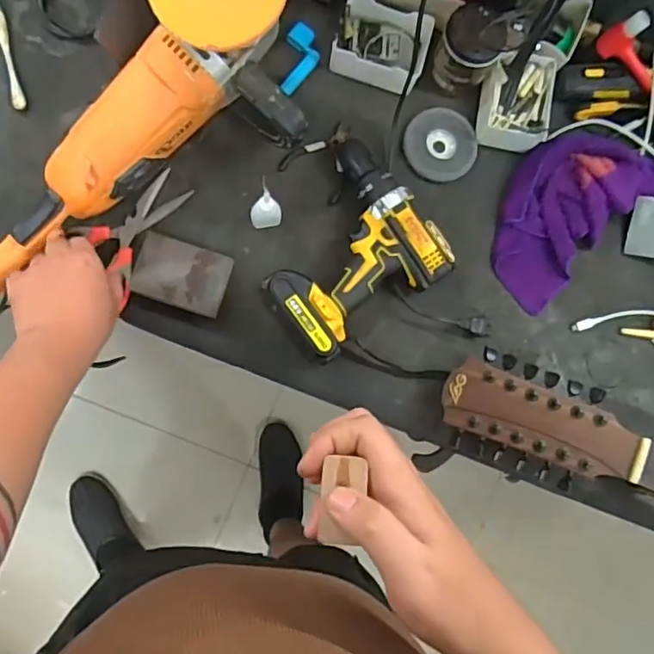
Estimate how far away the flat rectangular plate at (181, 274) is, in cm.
66.0
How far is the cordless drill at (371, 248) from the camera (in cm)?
65.4
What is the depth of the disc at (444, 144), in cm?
70.8
